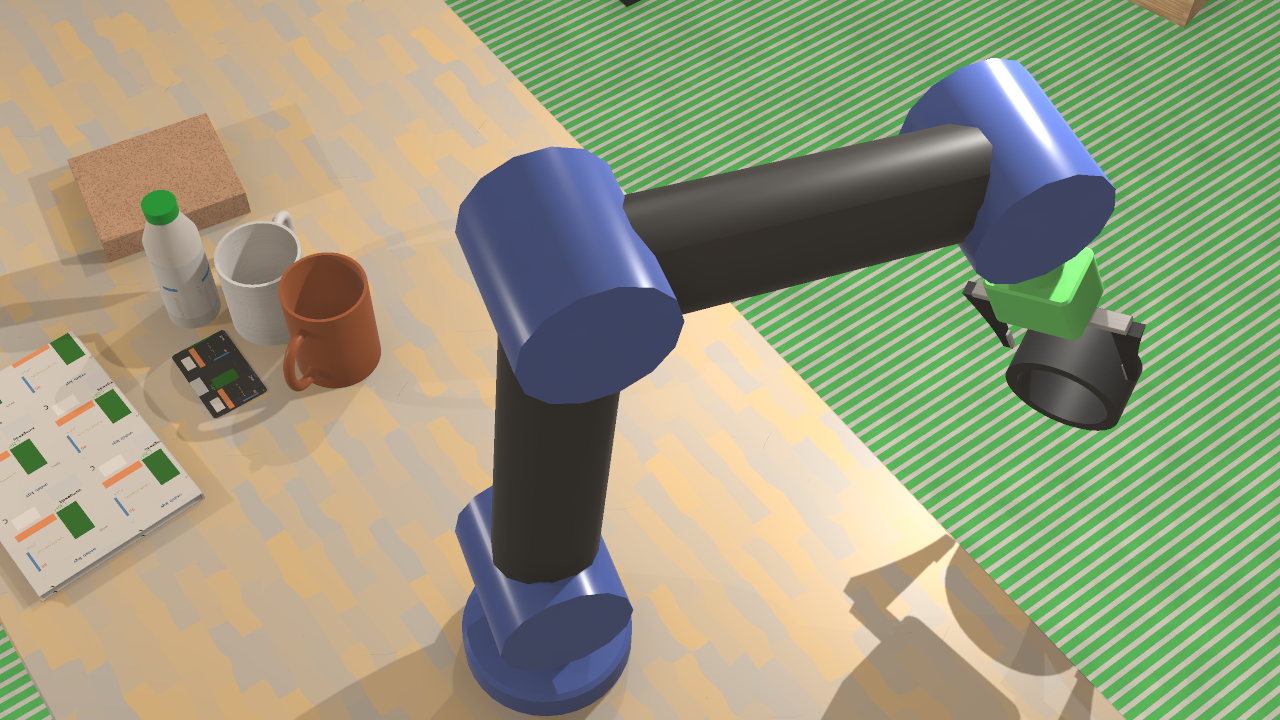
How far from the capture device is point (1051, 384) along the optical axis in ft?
4.427

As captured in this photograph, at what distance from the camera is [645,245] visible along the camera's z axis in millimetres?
952

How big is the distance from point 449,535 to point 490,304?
0.490 m

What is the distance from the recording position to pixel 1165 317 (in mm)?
2378

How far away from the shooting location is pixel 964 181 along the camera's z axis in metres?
1.049

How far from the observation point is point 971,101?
1085 mm

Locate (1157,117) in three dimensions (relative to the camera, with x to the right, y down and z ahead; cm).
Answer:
(82.7, -38.8, 261.4)

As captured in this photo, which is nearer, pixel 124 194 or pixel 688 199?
pixel 688 199

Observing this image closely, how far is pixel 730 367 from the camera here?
150.6 cm

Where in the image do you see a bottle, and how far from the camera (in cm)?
(178,262), 145.0 cm

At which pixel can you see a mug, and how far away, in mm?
(334, 339), 1430 mm

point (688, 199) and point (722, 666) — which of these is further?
point (722, 666)

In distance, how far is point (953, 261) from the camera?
2436 mm

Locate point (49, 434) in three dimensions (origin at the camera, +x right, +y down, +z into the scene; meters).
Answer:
(-0.522, 0.066, 1.445)

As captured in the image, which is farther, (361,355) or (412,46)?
(412,46)

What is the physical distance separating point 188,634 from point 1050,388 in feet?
2.420

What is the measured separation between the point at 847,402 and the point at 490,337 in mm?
878

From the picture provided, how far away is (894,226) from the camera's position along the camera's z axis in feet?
3.378

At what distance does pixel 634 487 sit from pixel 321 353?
0.987 ft
